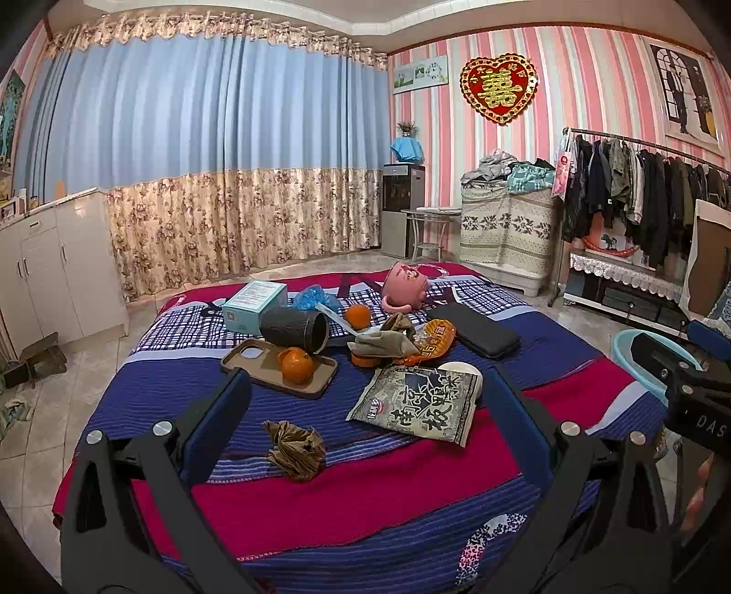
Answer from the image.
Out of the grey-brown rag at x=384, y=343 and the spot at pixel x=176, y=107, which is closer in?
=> the grey-brown rag at x=384, y=343
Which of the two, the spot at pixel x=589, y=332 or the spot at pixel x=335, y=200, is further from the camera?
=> the spot at pixel x=335, y=200
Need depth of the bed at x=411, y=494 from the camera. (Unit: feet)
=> 0.6 feet
